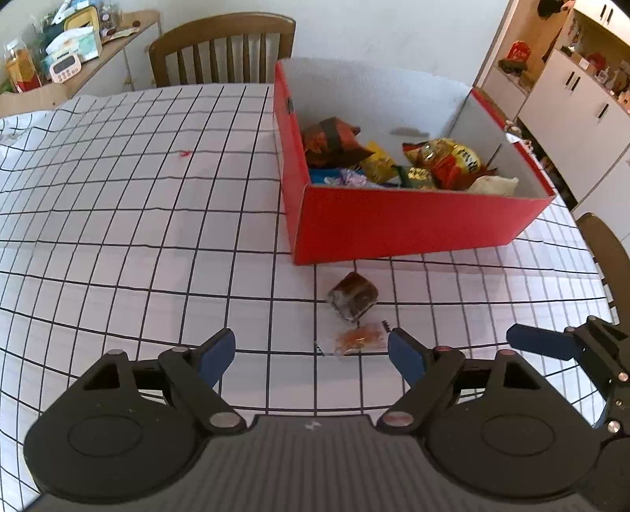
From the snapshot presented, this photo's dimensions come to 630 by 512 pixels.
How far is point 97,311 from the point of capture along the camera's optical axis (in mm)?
222

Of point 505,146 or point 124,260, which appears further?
point 505,146

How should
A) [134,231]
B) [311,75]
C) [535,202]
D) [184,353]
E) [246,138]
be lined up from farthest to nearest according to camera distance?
[246,138] → [311,75] → [134,231] → [535,202] → [184,353]

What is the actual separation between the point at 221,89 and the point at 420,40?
2.930 feet

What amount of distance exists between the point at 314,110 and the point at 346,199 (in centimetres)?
21.3

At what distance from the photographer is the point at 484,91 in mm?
2188

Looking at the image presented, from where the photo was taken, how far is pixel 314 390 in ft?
0.72

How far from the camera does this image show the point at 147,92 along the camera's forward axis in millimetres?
399

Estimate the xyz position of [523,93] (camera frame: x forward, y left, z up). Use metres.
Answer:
(1.707, -1.806, 1.441)

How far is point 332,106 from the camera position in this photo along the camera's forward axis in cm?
33.9

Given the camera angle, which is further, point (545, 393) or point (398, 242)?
point (398, 242)

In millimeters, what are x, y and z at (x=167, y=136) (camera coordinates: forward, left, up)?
(345, 198, 174)

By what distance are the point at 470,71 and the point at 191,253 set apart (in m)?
1.30

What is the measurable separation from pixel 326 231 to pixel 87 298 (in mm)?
238

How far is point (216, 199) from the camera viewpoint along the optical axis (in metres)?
0.30

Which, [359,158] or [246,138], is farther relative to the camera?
[246,138]

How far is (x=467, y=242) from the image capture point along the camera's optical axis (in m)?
0.29

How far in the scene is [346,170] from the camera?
264 mm

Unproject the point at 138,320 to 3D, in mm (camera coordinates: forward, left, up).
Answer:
(226, 154, -52)

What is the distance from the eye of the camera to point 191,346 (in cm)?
22.4

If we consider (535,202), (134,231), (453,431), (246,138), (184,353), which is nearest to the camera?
(453,431)

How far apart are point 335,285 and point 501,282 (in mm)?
207

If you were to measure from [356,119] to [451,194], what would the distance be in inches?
8.79
